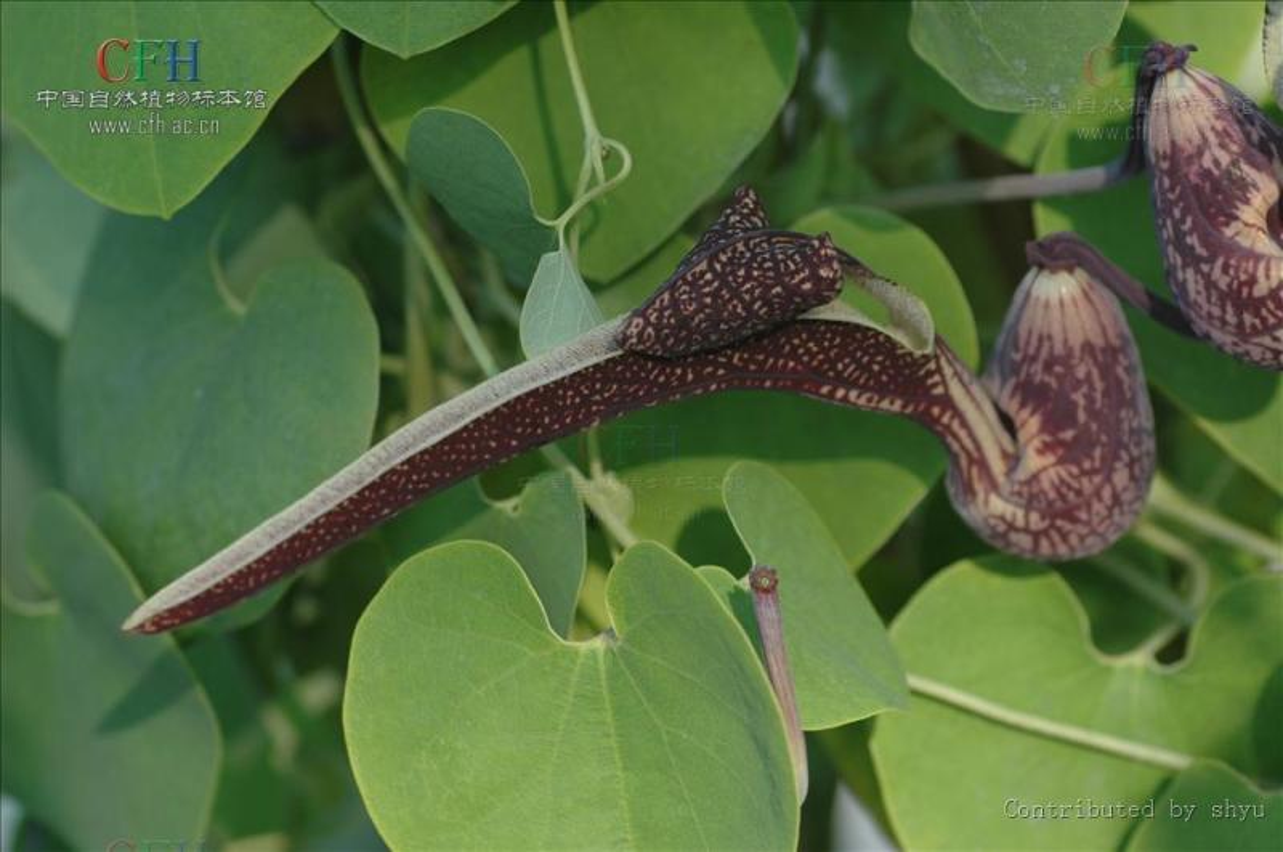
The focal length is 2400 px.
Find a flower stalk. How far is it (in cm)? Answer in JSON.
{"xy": [780, 666], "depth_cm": 38.6}
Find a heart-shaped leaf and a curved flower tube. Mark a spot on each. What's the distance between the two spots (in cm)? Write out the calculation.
Heart-shaped leaf: pixel (207, 390), depth ≈ 47.7 cm
Curved flower tube: pixel (775, 345), depth ≈ 41.3 cm
Offset in the image plane ≈ 10.9 cm
Depth offset = 47.7 - 41.3 = 6.4 cm
Total distance = √(offset in the image plane² + depth offset²) = √(10.9² + 6.4²) = 12.6 cm
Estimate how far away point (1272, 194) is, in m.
0.408
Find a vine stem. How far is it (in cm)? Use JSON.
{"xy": [451, 288], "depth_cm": 46.2}
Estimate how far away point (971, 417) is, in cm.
43.8
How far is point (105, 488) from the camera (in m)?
0.487
